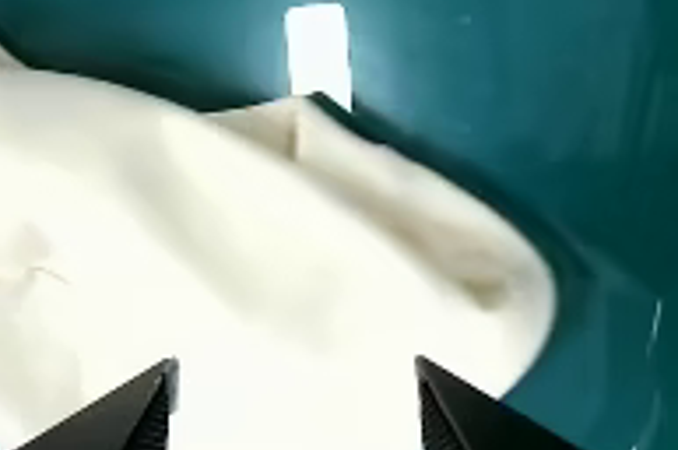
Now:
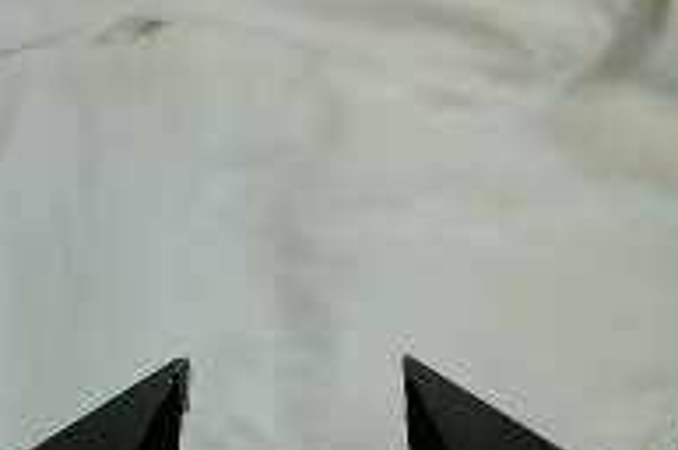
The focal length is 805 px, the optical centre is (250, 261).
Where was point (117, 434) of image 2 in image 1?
on the gripper
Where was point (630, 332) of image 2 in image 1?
out of view
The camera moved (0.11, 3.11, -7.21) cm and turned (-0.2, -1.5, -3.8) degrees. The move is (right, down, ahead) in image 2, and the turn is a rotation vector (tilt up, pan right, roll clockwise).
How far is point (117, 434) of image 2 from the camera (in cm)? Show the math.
Same point in image 1: it moves with the camera, so can't triangulate
Depth ≈ 12.7 cm
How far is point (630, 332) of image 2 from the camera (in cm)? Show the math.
Same point in image 1: out of view, so can't triangulate
Depth ≈ 28.9 cm
